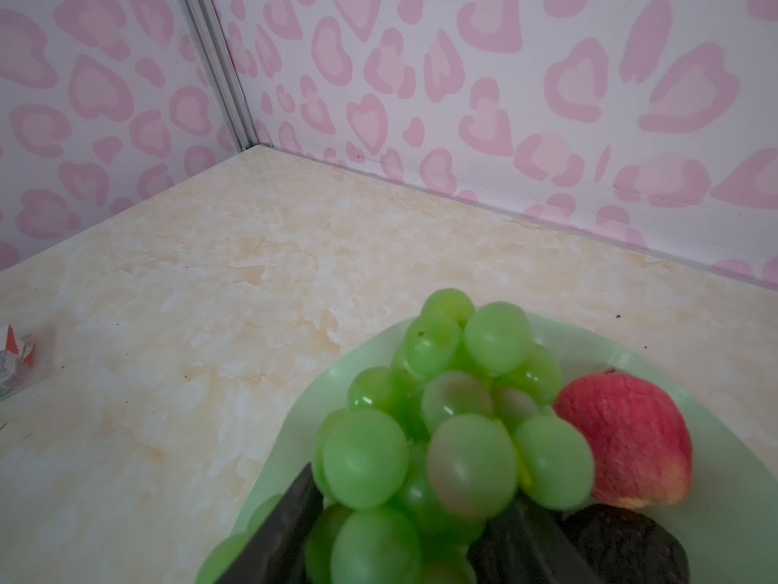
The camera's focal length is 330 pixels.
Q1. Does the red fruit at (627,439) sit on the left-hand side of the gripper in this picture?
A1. No

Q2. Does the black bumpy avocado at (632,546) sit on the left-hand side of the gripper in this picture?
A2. No

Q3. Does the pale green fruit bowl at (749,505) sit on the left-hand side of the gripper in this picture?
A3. No

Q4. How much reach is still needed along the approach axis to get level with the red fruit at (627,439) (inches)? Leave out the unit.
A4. 1.3

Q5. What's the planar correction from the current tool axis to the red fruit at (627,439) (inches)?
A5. right 3.8; down 1.0

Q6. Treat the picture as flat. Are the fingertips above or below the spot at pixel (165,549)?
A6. Above

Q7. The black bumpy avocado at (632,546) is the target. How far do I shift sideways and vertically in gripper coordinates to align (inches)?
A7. right 3.7; down 2.3

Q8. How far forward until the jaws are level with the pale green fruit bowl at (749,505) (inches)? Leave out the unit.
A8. 0.7

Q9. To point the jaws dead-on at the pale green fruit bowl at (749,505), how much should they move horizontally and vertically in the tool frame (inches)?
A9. right 5.6; down 1.8

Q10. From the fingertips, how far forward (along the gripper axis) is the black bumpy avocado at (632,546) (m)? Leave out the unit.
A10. 0.012

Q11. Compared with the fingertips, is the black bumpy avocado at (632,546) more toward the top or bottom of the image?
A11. Bottom

